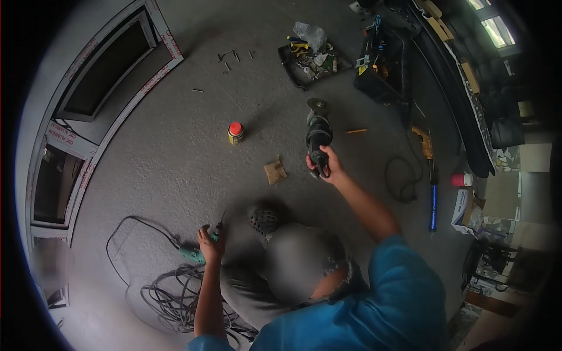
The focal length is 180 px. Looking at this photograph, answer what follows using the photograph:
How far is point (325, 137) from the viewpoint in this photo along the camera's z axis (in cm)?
55.8

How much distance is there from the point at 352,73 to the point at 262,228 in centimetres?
89.8

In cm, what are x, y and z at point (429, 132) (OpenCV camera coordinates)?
(102.0, -34.0, 98.8)

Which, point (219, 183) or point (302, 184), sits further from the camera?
point (302, 184)

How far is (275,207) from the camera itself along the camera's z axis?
0.704 meters

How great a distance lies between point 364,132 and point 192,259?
967mm

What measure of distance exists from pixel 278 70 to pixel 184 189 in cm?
64.4

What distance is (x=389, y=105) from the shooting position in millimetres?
876

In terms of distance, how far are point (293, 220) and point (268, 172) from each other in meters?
0.226

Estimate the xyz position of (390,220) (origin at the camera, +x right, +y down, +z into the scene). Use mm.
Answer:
(241, 98, 378)

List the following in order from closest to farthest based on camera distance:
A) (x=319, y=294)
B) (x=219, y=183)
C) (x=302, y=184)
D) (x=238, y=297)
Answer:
(x=319, y=294), (x=238, y=297), (x=219, y=183), (x=302, y=184)

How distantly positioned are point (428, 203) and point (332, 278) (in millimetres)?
1188

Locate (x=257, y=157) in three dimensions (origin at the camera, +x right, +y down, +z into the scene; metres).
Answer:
(-0.127, -0.086, 0.683)

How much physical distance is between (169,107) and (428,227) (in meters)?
1.747

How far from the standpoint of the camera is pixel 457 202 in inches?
47.30

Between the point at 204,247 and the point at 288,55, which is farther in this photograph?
the point at 288,55

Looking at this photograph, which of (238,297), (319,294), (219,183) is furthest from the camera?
(219,183)

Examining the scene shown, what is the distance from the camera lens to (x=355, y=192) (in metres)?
0.453

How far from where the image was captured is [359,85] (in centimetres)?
77.5

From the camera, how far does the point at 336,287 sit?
245mm

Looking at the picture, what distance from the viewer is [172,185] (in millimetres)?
590

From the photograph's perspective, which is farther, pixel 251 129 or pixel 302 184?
pixel 302 184

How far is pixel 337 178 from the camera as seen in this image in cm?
51.2
